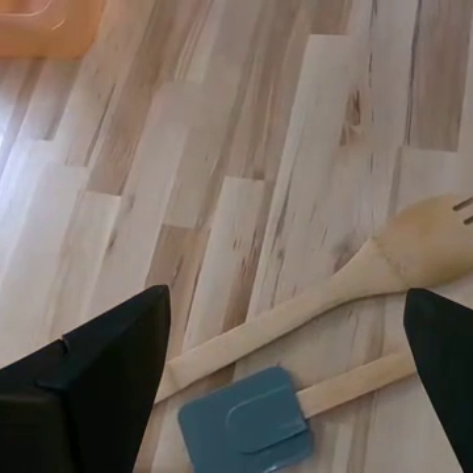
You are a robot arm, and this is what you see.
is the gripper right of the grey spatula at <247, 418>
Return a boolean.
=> True
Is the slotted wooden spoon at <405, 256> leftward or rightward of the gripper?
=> Right
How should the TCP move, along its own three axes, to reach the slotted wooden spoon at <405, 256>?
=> Right: 3.8 in, down: 2.2 in, forward: 7.0 in
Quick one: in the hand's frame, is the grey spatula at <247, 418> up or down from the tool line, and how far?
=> Down: 6.3 in
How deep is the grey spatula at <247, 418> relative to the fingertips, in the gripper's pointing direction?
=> About 5.3 in
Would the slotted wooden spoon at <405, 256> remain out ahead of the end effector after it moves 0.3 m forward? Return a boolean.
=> False
